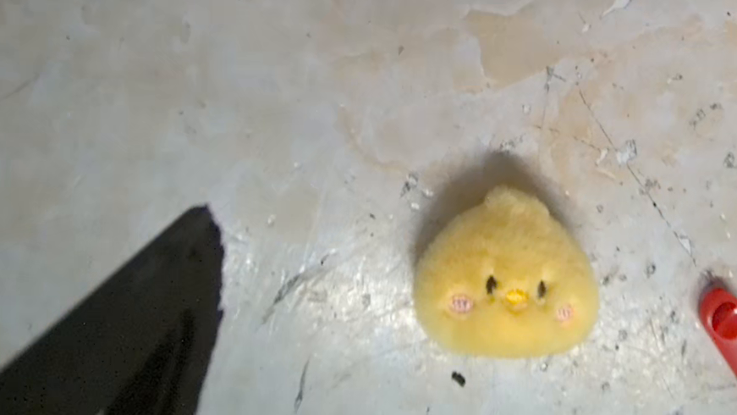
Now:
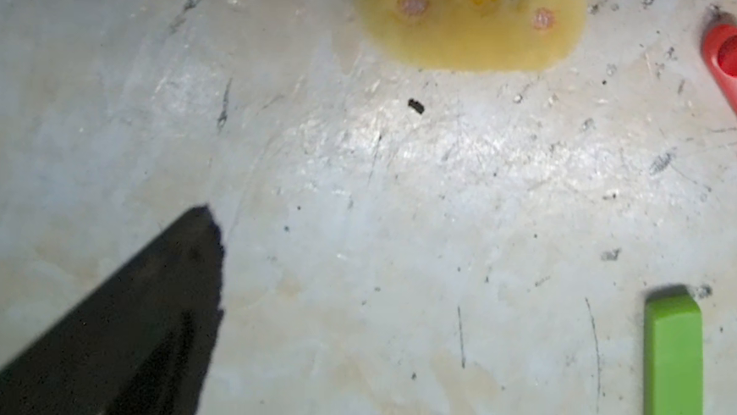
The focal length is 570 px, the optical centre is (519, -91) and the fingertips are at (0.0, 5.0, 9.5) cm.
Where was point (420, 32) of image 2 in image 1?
[467, 328]
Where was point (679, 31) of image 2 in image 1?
[678, 296]
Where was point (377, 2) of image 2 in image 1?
[433, 302]
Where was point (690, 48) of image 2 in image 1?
[688, 311]
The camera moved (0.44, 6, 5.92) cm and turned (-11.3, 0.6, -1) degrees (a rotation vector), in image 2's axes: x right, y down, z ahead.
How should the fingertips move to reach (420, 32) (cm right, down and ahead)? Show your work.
In image 1: (467, 328)
Lens distortion: small, but non-square pixels can throw off triangulation
Depth ≈ 15.0 cm
Right of the camera ≈ -2.6 cm
Down from the camera ≈ 3.0 cm
From the fingertips = (right, down, depth) - fingertips = (-2.6, 3.0, 15.0) - (0.0, 5.0, 9.5) = (-2.6, -2.0, 5.5) cm
Between the fingers? no
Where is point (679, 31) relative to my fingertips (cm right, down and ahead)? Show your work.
In image 1: (678, 296)
Lens distortion: small, but non-square pixels can throw off triangulation
Depth ≈ 19.3 cm
Right of the camera ≈ 5.4 cm
Down from the camera ≈ 3.9 cm
From the fingertips = (right, down, depth) - fingertips = (5.4, 3.9, 19.3) - (0.0, 5.0, 9.5) = (5.4, -1.1, 9.8) cm
Between the fingers? no
